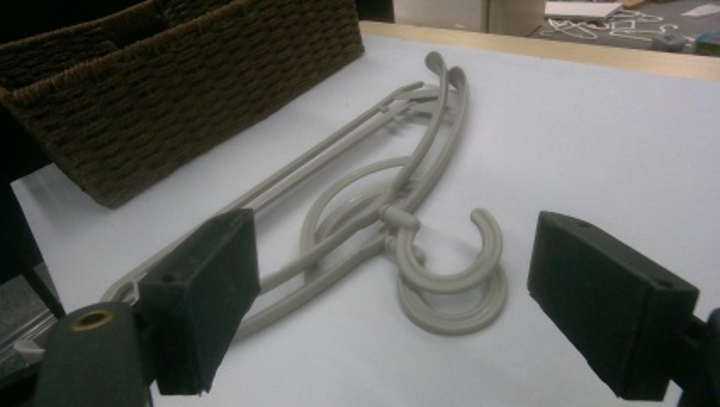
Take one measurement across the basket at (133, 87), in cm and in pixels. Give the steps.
Physical size ≈ 36.7 cm
Edges: (32, 134), (359, 33)
Size in pixels = sqrt((359 - 32)^2 + (134 - 33)^2) = 342 px
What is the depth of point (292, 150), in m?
0.369
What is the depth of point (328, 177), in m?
0.325
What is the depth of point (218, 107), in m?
0.388
